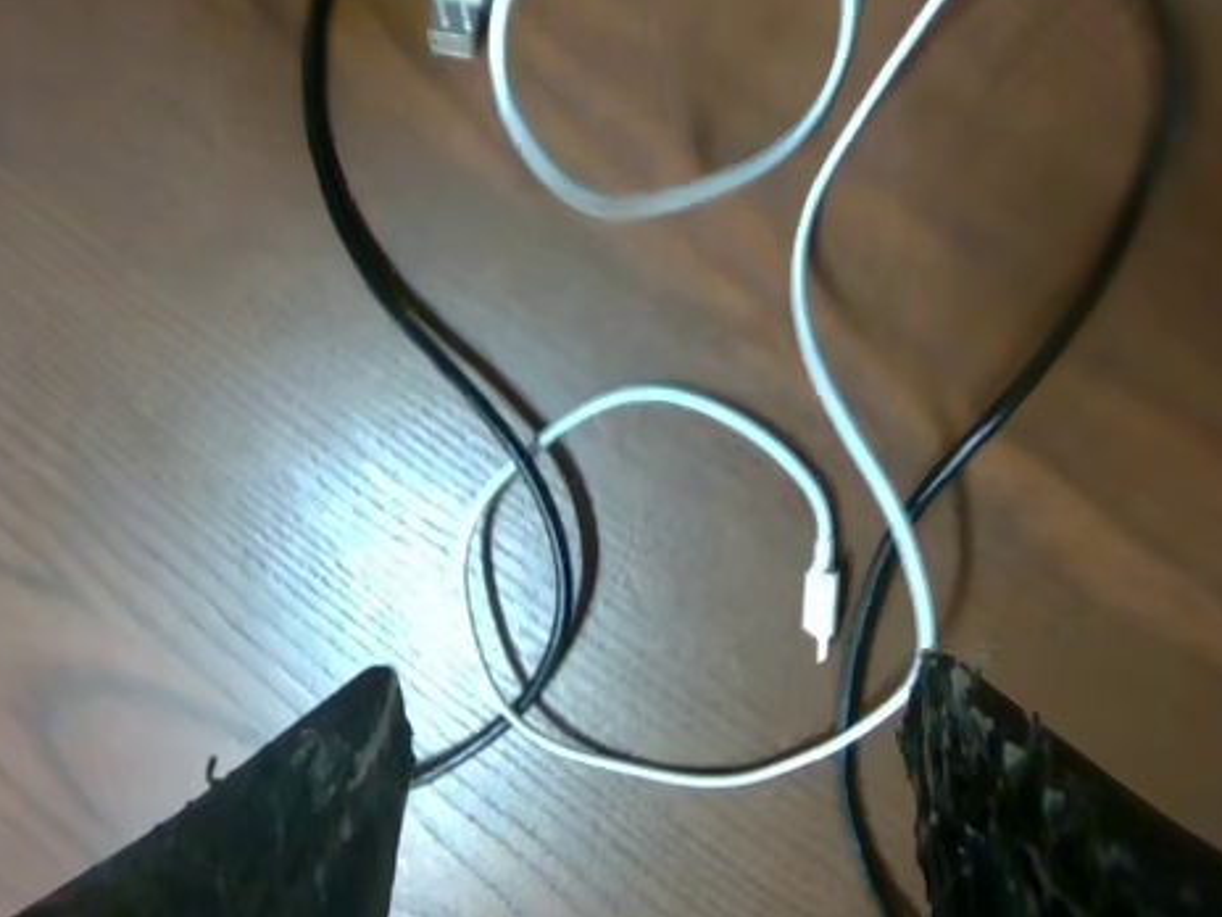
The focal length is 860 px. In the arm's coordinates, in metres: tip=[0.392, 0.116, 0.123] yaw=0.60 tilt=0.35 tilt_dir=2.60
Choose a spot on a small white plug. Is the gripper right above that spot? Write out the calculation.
Small white plug: at (820, 602)
Going straight down, the gripper lands at: (718, 520)
Gap right in the picture ≈ 0.027 m
Gap up in the picture ≈ -0.020 m
Picture right, in the arm's axes = (cos(yaw), sin(yaw)) = (cos(0.60), sin(0.60)) = (0.825, 0.565)
Picture up, in the arm's axes = (-sin(yaw), cos(yaw)) = (-0.565, 0.825)
Move = gap right × picture right + gap up × picture up = 0.027 × (0.825, 0.565) + (-0.020) × (-0.565, 0.825) = (0.034, -0.001) m
New position = tip + move = (0.392, 0.116) + (0.034, -0.001) = (0.426, 0.115) m
Length of the move = √(0.034² + (-0.001)²) = 0.034 m
Lined up (within 0.02 m)? 0.034 ≥ 0.02, so no
